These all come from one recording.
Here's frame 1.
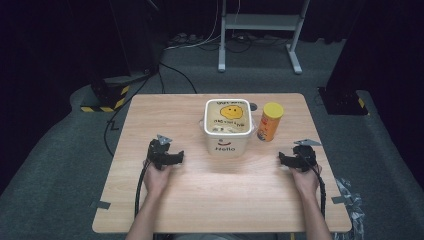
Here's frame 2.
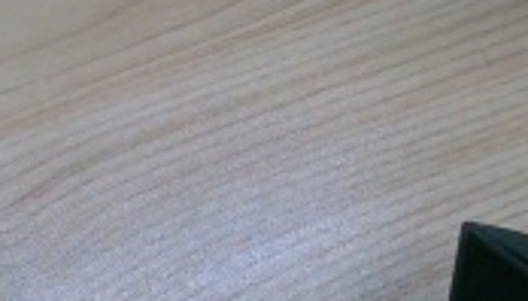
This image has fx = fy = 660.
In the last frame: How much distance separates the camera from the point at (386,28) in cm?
14.6 centimetres
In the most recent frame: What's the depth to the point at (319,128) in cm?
12.8 centimetres
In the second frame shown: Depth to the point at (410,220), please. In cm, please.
12.0 centimetres
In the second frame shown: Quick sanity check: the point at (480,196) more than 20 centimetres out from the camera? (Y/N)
N
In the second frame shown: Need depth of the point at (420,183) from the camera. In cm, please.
12.5 centimetres
